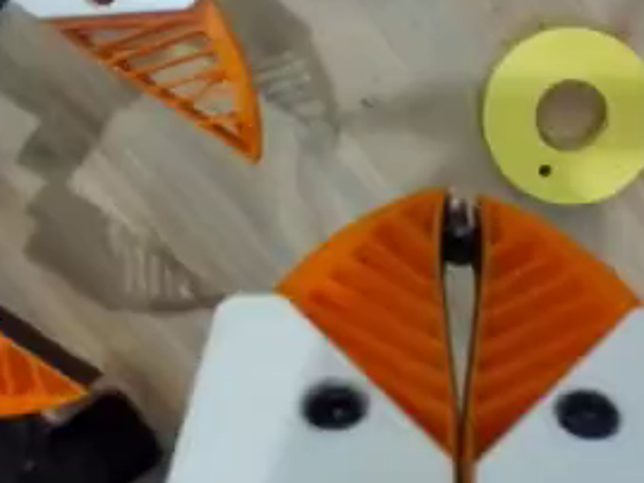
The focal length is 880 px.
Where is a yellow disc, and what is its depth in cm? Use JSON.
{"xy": [575, 175], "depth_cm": 43.8}
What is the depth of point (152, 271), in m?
0.46
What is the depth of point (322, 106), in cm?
44.7
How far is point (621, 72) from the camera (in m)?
0.43
